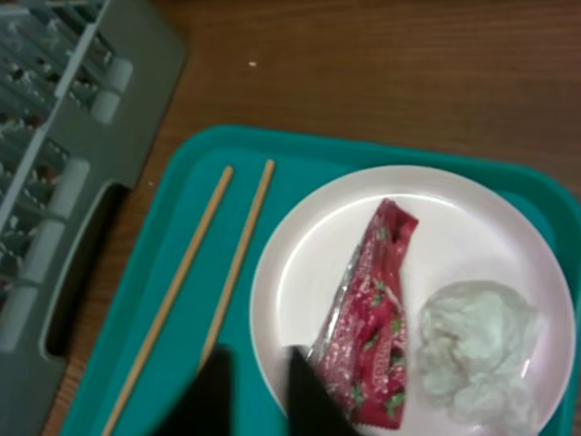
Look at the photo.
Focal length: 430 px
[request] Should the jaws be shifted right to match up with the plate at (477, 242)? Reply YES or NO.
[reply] YES
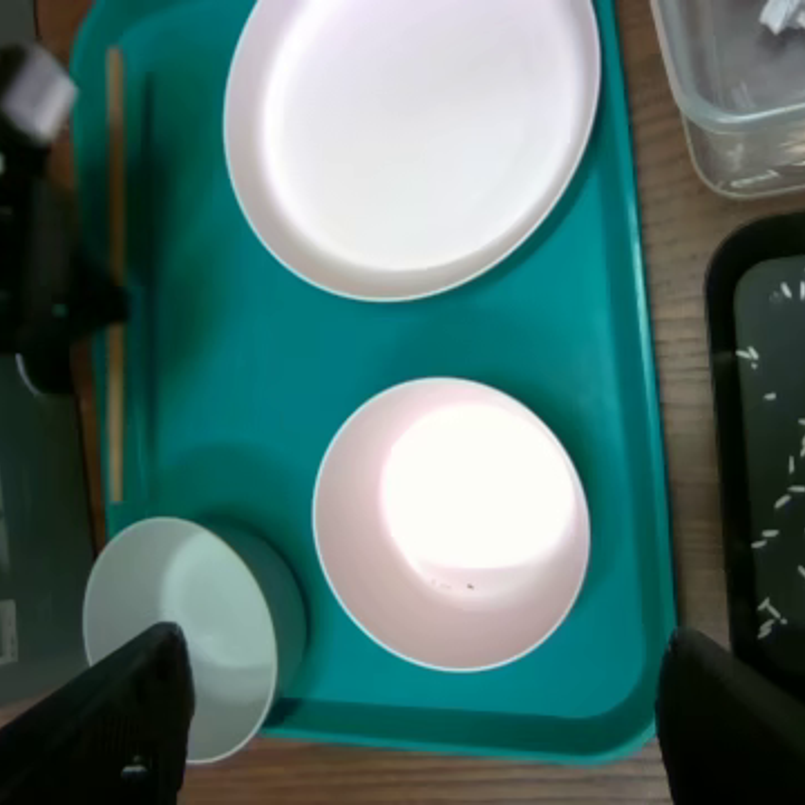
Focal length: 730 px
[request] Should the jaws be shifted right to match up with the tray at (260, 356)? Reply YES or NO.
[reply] NO
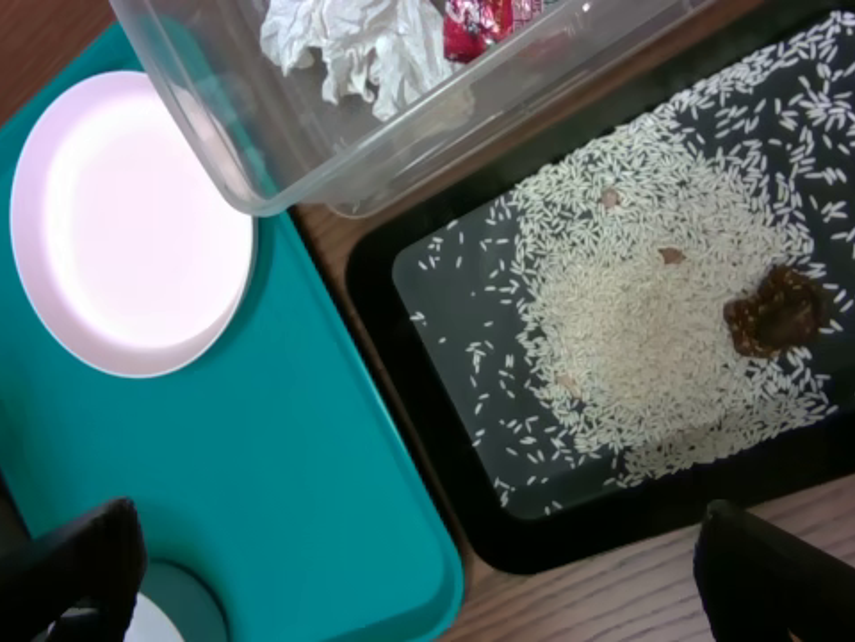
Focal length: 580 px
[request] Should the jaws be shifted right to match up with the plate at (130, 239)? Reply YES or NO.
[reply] NO
